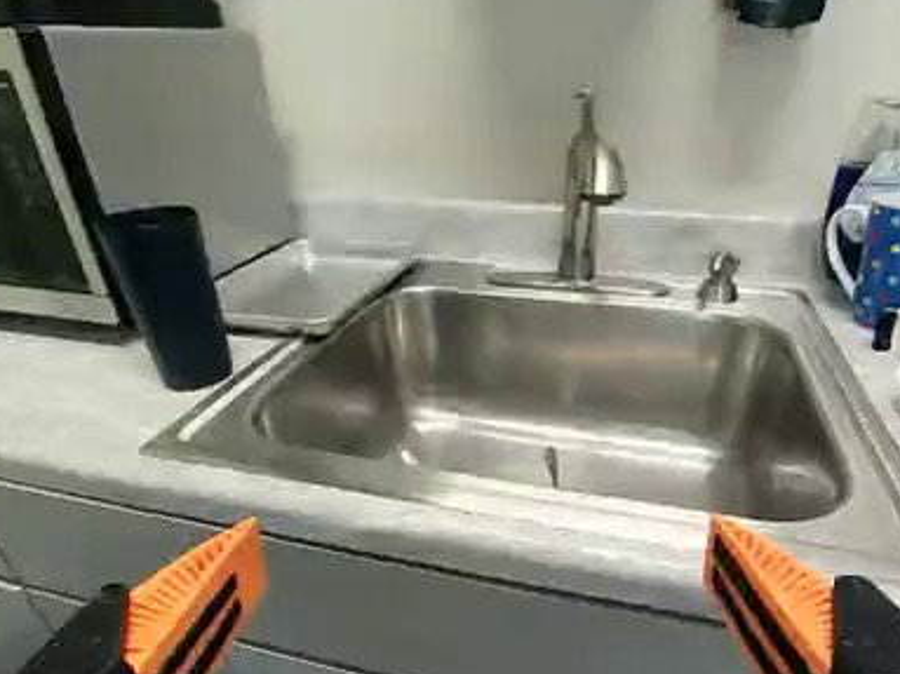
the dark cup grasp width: 77 mm.
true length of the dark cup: 183 mm.
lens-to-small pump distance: 758 mm.
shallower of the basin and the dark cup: The dark cup.
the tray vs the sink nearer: The sink.
